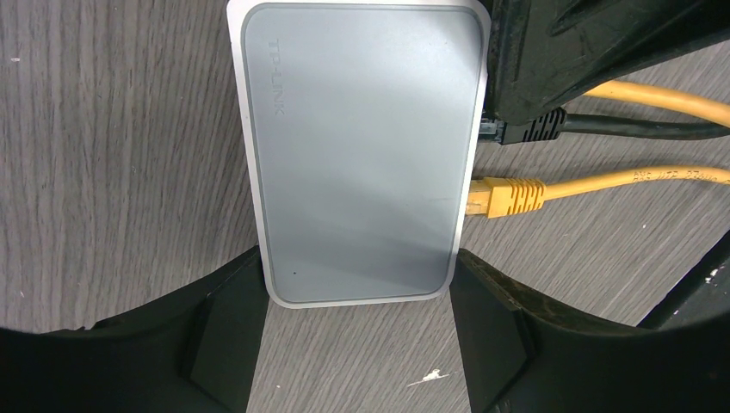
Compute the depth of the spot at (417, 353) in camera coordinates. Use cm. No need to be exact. 19
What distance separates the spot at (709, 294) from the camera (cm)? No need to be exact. 20
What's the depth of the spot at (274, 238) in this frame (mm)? 122
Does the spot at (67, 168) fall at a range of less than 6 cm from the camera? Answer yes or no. no
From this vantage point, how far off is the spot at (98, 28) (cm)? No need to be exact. 11
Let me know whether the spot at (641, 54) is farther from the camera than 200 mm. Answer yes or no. no
